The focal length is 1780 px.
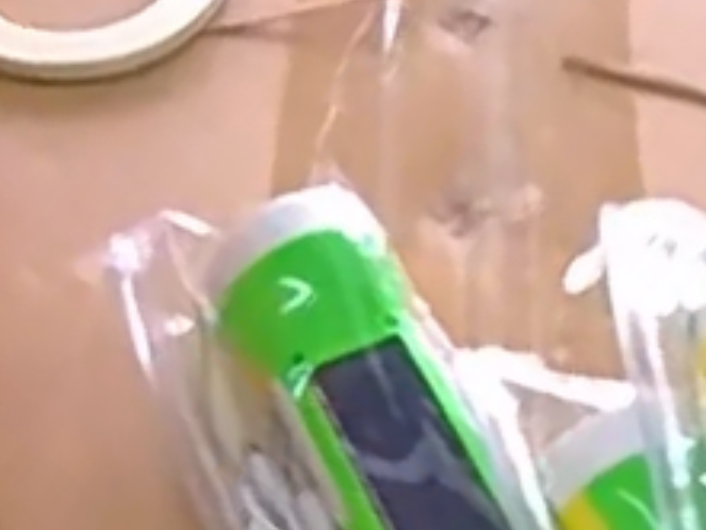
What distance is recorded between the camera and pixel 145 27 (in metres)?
0.630

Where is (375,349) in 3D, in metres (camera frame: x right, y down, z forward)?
(0.006, 0.023, 0.482)

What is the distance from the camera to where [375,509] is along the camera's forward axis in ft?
1.505

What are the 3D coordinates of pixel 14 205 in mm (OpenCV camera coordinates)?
(-110, -19, 571)

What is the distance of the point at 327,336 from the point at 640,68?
7.24 inches

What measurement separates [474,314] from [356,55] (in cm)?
12.3

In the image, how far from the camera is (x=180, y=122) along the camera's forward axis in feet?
1.985

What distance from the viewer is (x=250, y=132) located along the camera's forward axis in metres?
0.600

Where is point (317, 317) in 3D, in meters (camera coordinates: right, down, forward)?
(-0.010, 0.014, 0.485)

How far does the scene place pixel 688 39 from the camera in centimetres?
62.0

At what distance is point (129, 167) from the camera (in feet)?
1.932

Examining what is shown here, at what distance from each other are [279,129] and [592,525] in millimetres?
210

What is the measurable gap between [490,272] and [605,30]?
0.116 metres

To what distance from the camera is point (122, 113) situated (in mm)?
610

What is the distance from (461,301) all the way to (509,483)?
10.0 cm

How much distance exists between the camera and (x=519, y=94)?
0.597 metres

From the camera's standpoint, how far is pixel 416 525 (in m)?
0.453
